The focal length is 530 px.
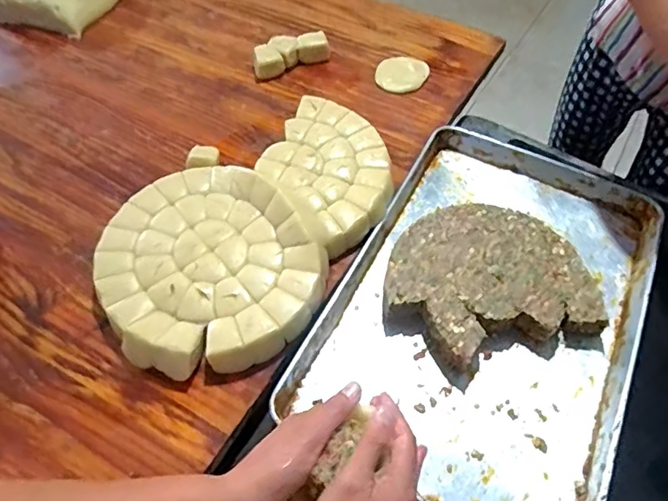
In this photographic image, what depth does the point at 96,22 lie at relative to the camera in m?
1.159

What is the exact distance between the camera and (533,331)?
0.752m

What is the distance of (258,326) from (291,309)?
0.156 feet

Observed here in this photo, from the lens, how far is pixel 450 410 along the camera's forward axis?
27.26 inches

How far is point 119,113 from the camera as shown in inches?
39.78

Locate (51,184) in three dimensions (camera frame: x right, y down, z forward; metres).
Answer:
(-0.469, -0.110, 0.897)

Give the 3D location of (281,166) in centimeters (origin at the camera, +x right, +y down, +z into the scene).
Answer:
(-8.4, -13.5, 85.2)

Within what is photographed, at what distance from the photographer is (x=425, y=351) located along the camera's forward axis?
745 millimetres

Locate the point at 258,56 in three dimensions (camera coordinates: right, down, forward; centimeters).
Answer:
(-14.9, -38.1, 104.1)

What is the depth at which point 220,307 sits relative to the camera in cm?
70.7

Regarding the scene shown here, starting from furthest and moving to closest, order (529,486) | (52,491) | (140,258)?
(140,258) > (529,486) > (52,491)

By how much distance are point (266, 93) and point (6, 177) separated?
1.552ft

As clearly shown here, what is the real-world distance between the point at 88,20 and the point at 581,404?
4.014ft

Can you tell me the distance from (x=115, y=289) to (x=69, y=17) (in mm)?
720

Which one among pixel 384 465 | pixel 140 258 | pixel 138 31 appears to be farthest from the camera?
pixel 138 31

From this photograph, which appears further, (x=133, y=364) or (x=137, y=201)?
(x=137, y=201)

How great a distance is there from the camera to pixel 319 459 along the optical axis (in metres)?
0.391

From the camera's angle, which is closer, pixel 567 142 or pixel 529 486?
pixel 529 486

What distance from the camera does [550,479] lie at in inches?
25.27

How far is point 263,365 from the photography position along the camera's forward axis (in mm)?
699

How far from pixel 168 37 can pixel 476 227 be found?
2.554ft

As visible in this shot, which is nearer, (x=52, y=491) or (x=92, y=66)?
(x=52, y=491)

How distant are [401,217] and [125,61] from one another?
26.13 inches
